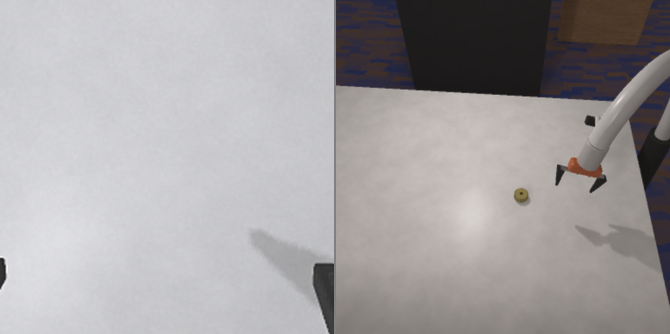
**Quick one: depth of the spot at pixel (169, 330)? A rough figure will do.**
I'd say 348 millimetres.

**What's the distance to the spot at pixel (207, 148) from the camera position? A rough figure will do.**
The depth is 275 millimetres.

**Find the distance between the spot at pixel (159, 200) and the camera. A rough figure will do.**
299 millimetres or so.

**Work out how far the spot at pixel (211, 305) is from the camera's viewpoint. A rough figure will do.**
I'd estimate 329 millimetres.

**What's the camera's distance to the spot at pixel (331, 213)? A rough figure will do.**
Roughly 276 millimetres.

